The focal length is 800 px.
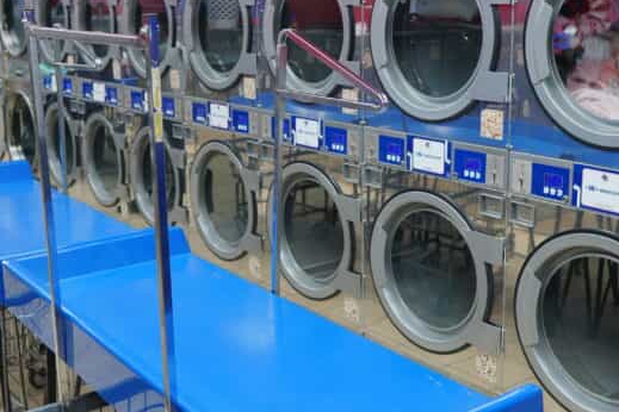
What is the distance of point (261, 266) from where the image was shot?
13.8 ft

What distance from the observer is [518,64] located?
8.93 ft

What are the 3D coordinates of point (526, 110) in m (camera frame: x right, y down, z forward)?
(0.74, -0.33, 2.74)

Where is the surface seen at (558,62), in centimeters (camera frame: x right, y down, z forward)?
(88, -51, 280)

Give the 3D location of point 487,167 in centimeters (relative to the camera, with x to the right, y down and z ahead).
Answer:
(64, -14, 291)

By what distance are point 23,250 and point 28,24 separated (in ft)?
2.95

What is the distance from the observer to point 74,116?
563cm

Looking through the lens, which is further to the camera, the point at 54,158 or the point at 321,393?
the point at 54,158

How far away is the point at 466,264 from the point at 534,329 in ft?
2.06

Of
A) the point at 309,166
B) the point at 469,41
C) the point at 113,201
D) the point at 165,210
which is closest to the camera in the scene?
the point at 165,210

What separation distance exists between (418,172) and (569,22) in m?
0.82

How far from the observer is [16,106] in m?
6.48

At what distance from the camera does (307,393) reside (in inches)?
65.0

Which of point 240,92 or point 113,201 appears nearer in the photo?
point 240,92

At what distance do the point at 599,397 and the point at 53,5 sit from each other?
4.65 m

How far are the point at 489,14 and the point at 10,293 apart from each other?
72.1 inches

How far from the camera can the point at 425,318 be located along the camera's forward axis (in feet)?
11.4

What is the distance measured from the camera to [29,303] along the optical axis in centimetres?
231

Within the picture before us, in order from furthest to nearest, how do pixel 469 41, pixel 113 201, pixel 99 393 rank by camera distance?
pixel 113 201
pixel 469 41
pixel 99 393

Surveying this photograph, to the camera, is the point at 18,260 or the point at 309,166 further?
the point at 309,166

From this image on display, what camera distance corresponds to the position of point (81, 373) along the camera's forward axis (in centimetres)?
205

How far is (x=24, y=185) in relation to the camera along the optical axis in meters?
3.49

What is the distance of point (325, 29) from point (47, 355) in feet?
6.31
